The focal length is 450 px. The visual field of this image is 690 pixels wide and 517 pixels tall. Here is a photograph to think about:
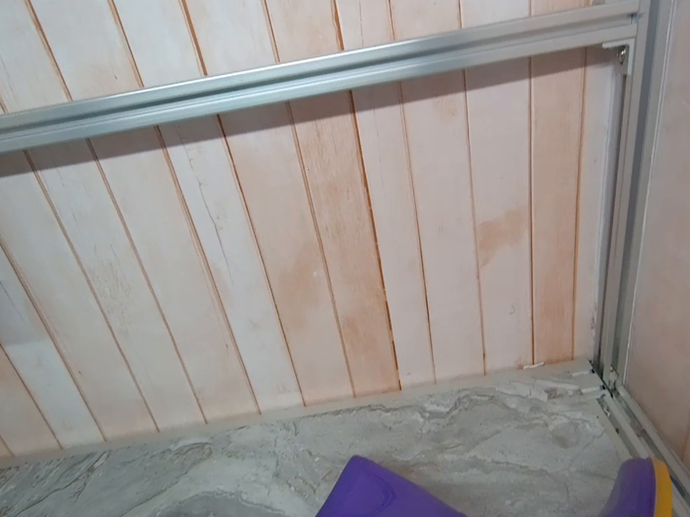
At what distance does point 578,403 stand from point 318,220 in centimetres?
36.5

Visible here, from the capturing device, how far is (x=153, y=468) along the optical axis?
569mm

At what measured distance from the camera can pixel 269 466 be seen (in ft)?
1.72

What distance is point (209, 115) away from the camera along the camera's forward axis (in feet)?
1.59

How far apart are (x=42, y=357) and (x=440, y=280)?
19.93 inches

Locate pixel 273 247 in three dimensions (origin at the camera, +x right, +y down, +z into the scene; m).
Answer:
(-0.079, -0.010, 0.533)

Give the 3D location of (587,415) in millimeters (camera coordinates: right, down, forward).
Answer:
(279, 169, 471)

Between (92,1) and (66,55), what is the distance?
55 mm

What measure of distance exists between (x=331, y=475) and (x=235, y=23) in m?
0.44

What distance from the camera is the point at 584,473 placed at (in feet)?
1.35

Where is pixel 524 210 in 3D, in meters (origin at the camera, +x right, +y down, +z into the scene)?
(0.205, -0.050, 0.488)

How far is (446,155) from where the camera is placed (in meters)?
0.47

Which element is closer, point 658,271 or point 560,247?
point 658,271

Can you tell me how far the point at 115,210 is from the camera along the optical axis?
0.53 metres

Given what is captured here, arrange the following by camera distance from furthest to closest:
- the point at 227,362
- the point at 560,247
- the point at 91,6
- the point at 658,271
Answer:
the point at 227,362, the point at 560,247, the point at 91,6, the point at 658,271

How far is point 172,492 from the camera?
52.8cm

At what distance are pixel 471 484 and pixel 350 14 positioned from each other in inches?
17.68

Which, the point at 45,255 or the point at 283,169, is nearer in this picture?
the point at 283,169

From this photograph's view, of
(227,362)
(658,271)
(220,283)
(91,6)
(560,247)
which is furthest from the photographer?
(227,362)

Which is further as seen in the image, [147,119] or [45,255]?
[45,255]

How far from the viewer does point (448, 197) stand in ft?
1.61

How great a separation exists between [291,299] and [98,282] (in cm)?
22.3

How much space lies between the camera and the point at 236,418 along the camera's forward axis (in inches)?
24.30
